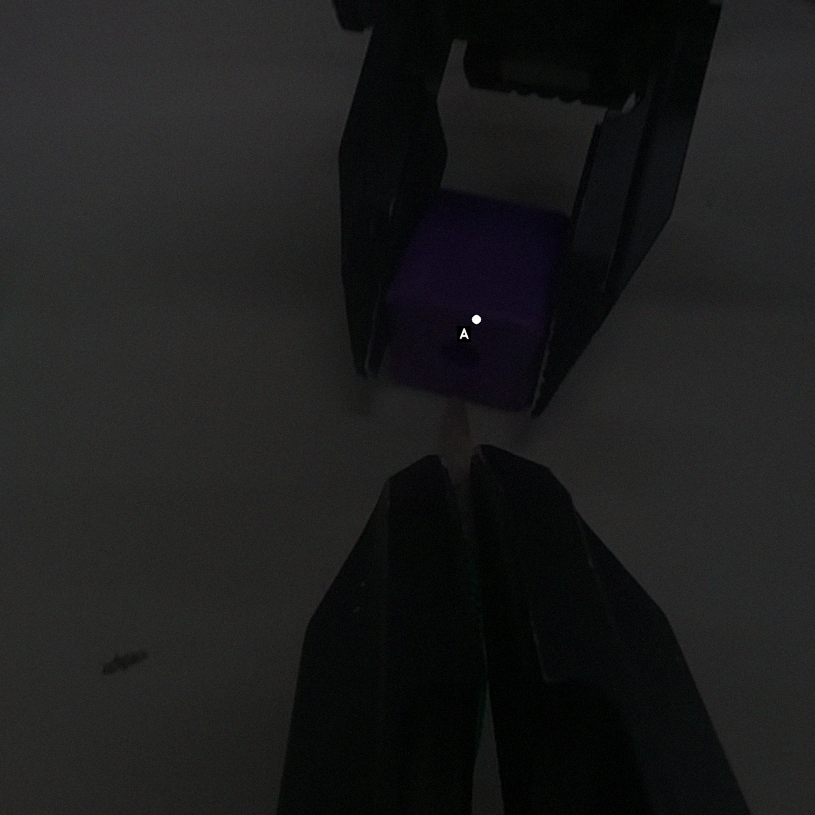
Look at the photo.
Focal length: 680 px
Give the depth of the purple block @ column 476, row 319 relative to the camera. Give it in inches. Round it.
It's about 5 in away.

